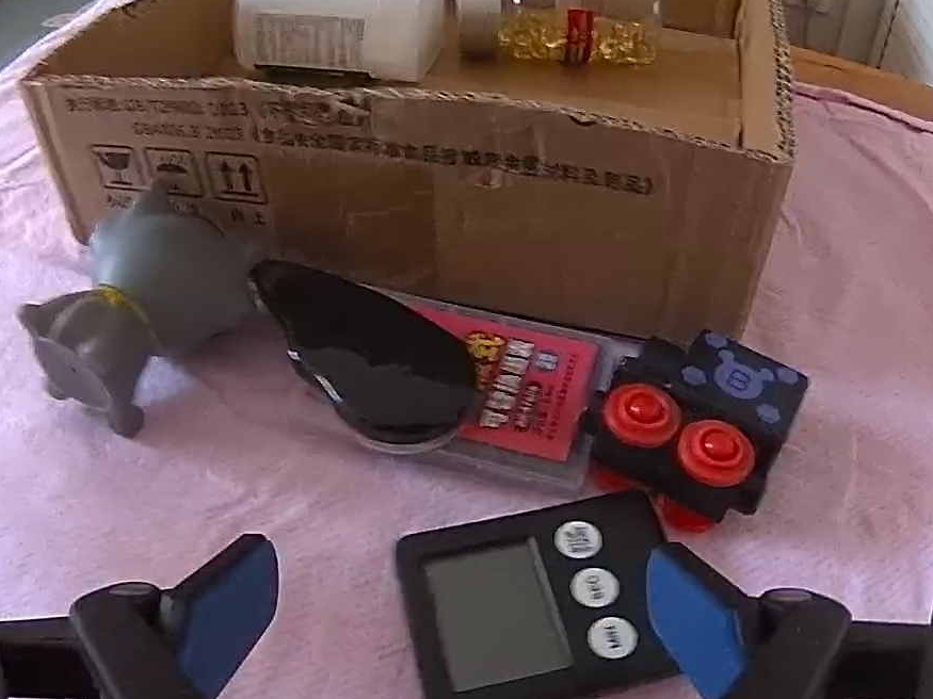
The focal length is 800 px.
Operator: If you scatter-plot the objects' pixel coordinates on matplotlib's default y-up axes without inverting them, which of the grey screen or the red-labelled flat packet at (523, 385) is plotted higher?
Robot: the grey screen
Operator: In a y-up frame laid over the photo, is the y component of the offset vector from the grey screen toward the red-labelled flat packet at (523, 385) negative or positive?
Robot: positive
